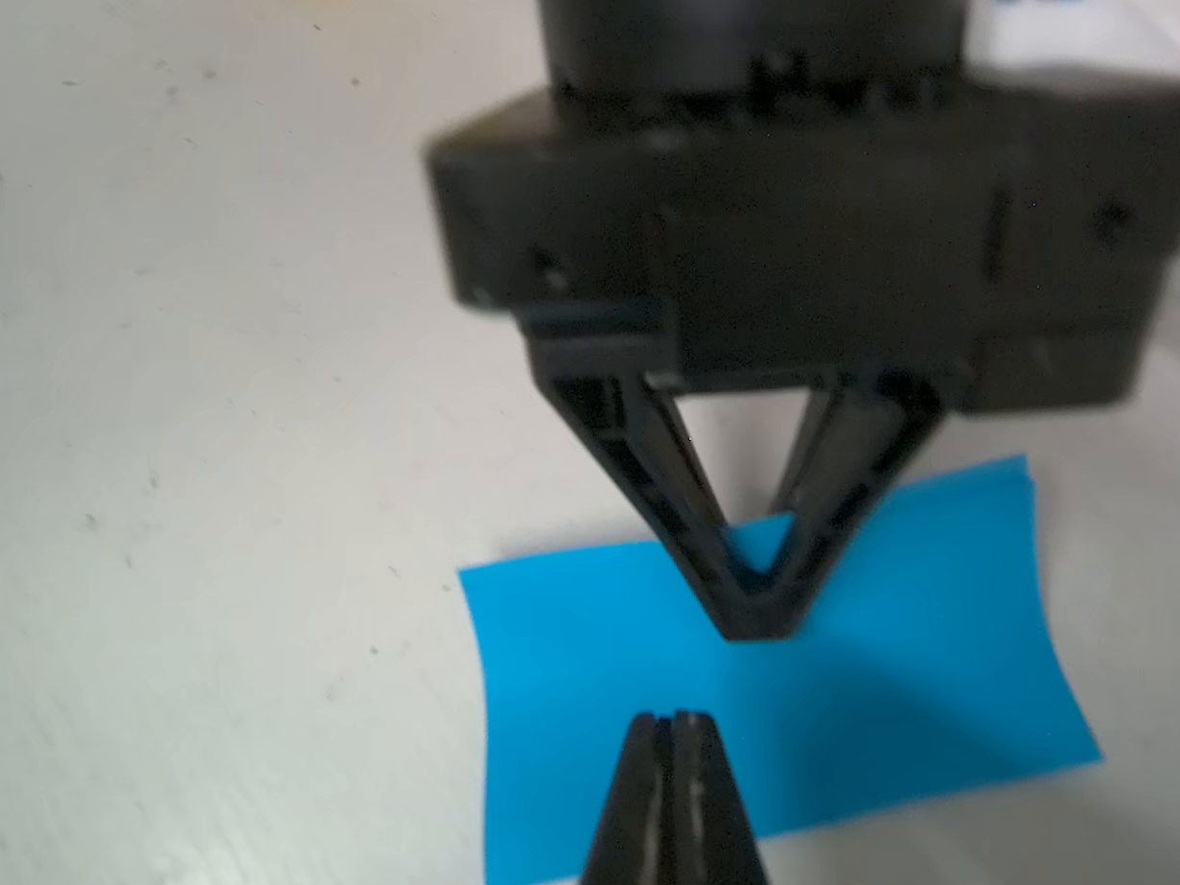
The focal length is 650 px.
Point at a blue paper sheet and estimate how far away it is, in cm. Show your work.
Position in the image: (912, 701)
Edge pixels: (487, 730), (1042, 611)
Apparent span = √((1042 - 487)² + (730 - 611)²) = 568 px
Physical span ≈ 12.0 cm
Distance from the camera = focal length · physical span / apparent span = 650 · 12.0 / 568 = 13.7 cm
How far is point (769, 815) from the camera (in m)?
0.125
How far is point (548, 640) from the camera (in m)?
0.143
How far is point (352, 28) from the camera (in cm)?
26.8
